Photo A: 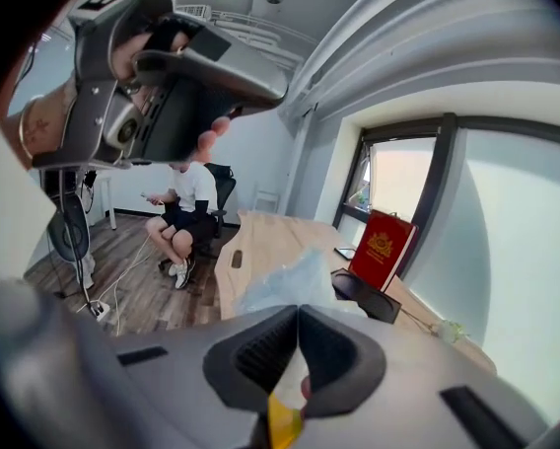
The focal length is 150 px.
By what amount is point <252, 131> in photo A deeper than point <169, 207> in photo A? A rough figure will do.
Something like 875 millimetres.

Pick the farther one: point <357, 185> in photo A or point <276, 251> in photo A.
Point <357, 185> in photo A is the farther one.

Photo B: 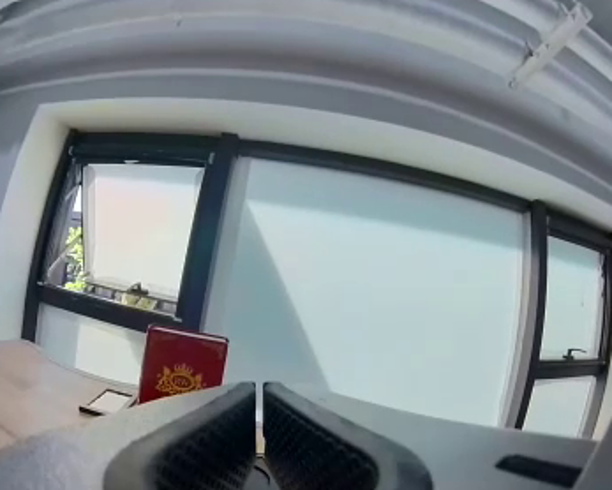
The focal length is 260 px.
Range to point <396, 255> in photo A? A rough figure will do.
Looks like 369 millimetres.

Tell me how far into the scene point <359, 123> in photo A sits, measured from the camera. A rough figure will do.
I'd say 1236 millimetres.

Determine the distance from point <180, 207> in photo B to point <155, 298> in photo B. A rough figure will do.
My estimate is 495 millimetres.

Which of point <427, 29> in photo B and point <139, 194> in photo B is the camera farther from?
I'd go with point <139, 194> in photo B.

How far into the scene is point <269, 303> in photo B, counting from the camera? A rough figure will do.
It's about 1122 millimetres away.

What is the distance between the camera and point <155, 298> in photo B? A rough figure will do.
Roughly 1201 millimetres from the viewpoint.

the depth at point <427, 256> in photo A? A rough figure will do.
I'd estimate 663 millimetres.

